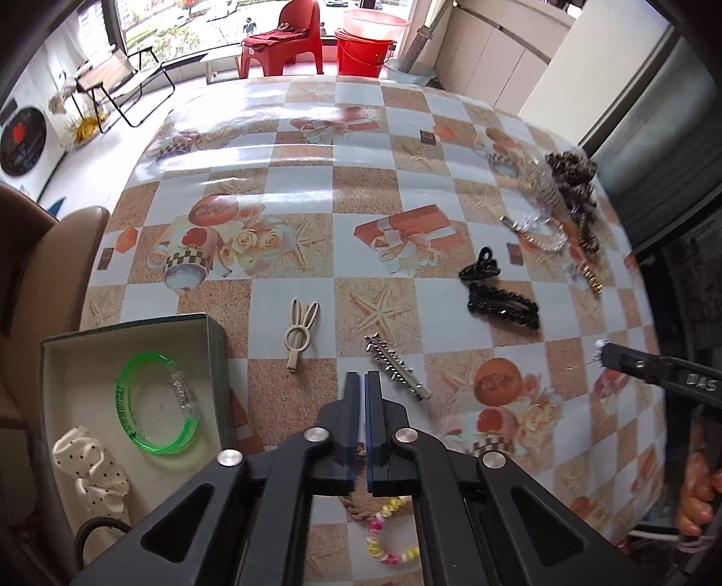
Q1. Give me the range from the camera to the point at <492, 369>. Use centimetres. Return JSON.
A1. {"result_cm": 21.7}

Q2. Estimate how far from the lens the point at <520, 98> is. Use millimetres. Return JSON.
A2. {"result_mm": 696}

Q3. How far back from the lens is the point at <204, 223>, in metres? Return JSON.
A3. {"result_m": 0.222}

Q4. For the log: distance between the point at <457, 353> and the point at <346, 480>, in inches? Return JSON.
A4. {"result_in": 6.9}

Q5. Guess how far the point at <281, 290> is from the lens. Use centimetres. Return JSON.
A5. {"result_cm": 21.3}

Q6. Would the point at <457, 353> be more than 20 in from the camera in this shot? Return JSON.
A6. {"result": false}

